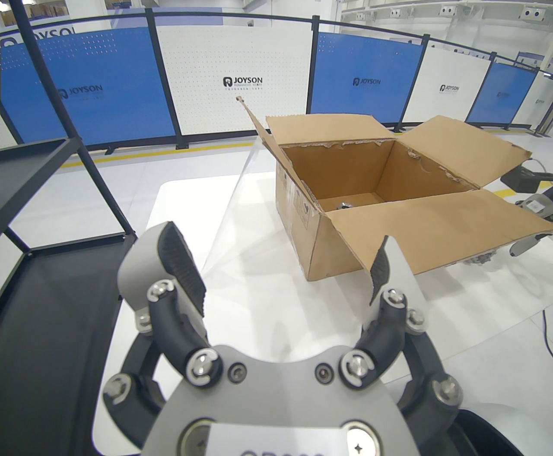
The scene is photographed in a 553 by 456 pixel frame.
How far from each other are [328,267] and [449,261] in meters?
0.182

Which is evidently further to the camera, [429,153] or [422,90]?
[422,90]

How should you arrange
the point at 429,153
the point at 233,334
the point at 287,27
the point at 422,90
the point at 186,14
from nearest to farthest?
the point at 233,334, the point at 429,153, the point at 186,14, the point at 287,27, the point at 422,90

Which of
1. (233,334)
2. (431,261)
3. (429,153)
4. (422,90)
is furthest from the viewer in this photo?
(422,90)

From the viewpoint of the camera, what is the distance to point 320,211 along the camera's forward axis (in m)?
0.263

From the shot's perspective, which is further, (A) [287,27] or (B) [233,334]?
(A) [287,27]

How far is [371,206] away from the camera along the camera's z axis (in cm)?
26.8

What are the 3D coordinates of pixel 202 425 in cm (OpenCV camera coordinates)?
(-2.1, 5.4, 5.3)

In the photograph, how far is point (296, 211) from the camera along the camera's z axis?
360mm

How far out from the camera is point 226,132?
7.764 ft

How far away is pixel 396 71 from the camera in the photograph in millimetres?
2399

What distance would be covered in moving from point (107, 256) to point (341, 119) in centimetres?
84.0

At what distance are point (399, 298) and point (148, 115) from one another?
2688mm

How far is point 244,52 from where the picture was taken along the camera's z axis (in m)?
1.932

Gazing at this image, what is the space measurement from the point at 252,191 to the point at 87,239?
635 mm

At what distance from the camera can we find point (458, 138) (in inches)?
16.03

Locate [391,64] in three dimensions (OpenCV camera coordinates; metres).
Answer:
(1.312, -1.952, 2.331)

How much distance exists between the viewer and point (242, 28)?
1.805m

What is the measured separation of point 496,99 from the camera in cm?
298.4

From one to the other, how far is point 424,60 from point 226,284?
356.8 centimetres

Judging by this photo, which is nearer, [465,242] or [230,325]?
[465,242]

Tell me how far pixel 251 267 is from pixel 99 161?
8.526ft

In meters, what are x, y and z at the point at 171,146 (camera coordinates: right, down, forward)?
(-1.273, -0.963, 2.361)
